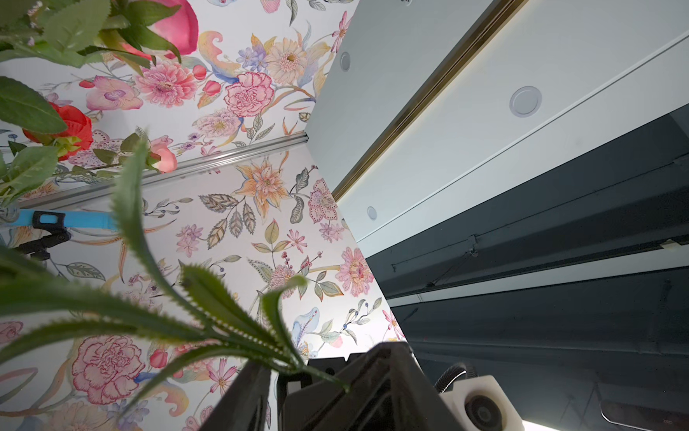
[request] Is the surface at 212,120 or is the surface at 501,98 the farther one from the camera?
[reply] surface at 501,98
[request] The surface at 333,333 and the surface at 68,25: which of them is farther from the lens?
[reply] surface at 333,333
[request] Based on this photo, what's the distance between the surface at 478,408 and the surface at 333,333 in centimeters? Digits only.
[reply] 76.8
